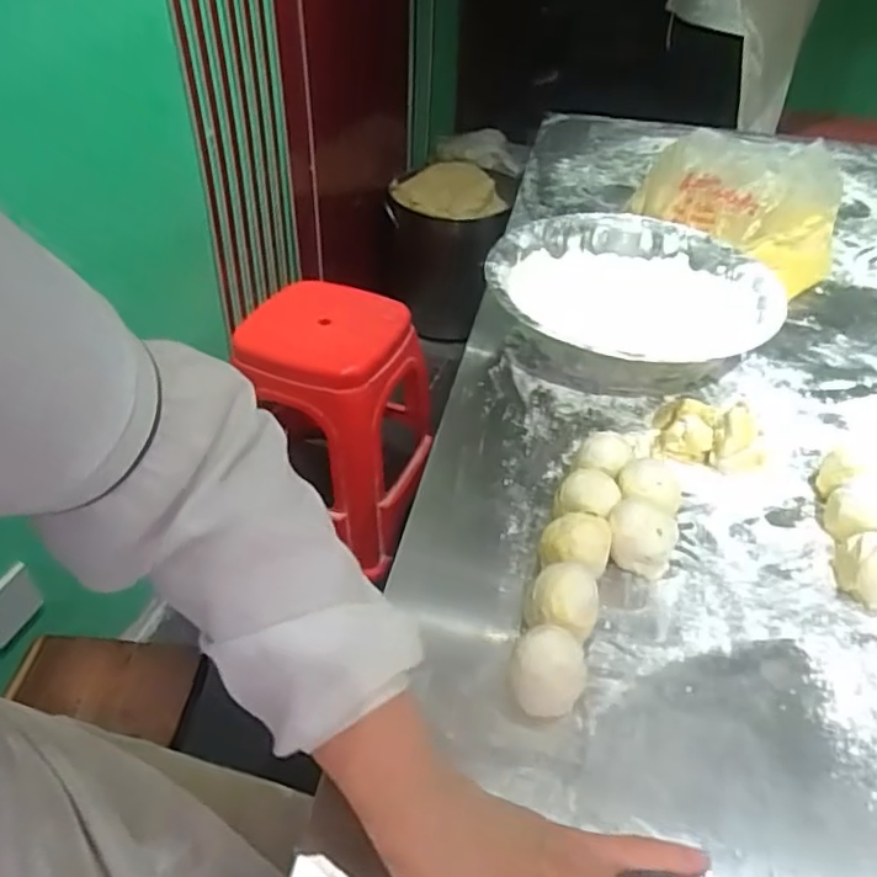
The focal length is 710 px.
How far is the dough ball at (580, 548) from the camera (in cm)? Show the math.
Edges: (540, 536), (610, 549)
Actual size: about 5.1 cm
Size in the image = sqrt((610 - 540)^2 + (549 - 536)^2) = 71 px
Distance from the camera = focal length * actual size / size in the image = 710 * 5.1 / 71 = 51.0 cm
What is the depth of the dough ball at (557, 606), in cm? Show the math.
Edges: (579, 564), (579, 641)
Actual size: about 5.1 cm
Size in the image = 641 - 564 = 77 px
Distance from the camera = focal length * actual size / size in the image = 710 * 5.1 / 77 = 47.0 cm
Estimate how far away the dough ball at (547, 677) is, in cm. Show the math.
Edges: (547, 624), (547, 719)
Actual size: about 5.8 cm
Size in the image = 719 - 624 = 95 px
Distance from the camera = focal length * actual size / size in the image = 710 * 5.8 / 95 = 43.3 cm
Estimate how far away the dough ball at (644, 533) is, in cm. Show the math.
Edges: (643, 499), (643, 577)
Actual size: about 5.7 cm
Size in the image = 577 - 499 = 78 px
Distance from the camera = focal length * actual size / size in the image = 710 * 5.7 / 78 = 51.9 cm
